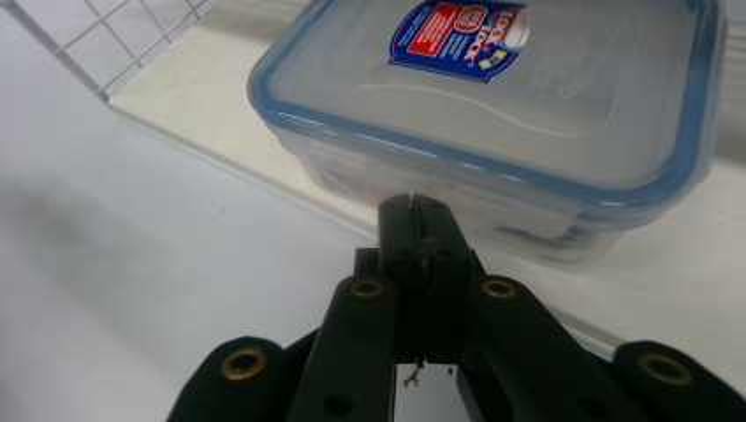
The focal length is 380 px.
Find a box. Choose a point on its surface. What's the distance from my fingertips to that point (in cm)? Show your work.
Where the fingertips would meet: pixel (402, 232), depth ~ 11.2 cm
Box: pixel (493, 115), depth ~ 10.6 cm
Ahead = object depth - fingertip depth = 10.6 - 11.2 = -0.6 cm
Right of the fingertips ~ 2.5 cm
Down from the fingertips ~ -3.3 cm
Distance = sqrt(ahead**2 + right**2 + down**2) = sqrt((-0.6)**2 + 2.5**2 + (-3.3)**2) = 4.2 cm
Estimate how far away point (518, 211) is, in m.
0.089
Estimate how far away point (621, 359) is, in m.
0.058
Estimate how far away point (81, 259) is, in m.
0.179
